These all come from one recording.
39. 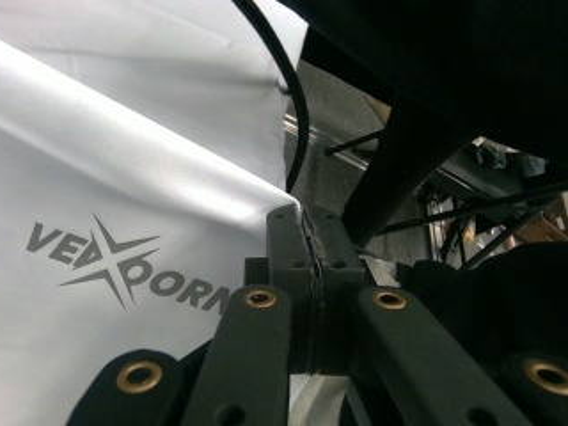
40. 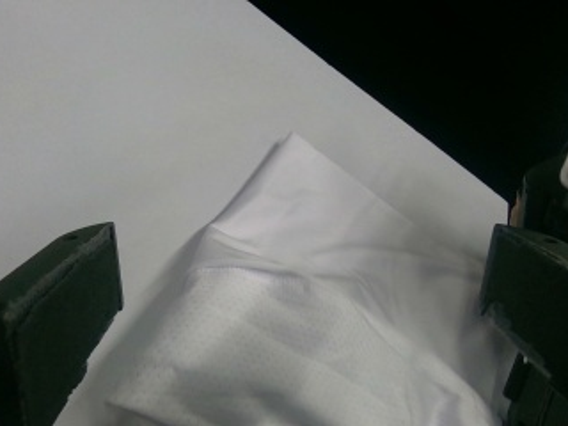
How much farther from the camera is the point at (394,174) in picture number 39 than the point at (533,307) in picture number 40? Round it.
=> 16 in.
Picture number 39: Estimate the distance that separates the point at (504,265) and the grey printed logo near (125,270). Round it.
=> 11 in.
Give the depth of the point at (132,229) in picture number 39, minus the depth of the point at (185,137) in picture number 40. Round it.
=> -2 in.
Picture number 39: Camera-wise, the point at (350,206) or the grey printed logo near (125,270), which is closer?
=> The grey printed logo near (125,270).
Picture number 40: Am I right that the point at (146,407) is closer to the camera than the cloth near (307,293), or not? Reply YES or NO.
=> YES.
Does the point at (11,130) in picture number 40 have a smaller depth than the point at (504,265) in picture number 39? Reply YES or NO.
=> YES.
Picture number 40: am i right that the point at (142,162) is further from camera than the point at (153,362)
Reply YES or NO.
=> YES.
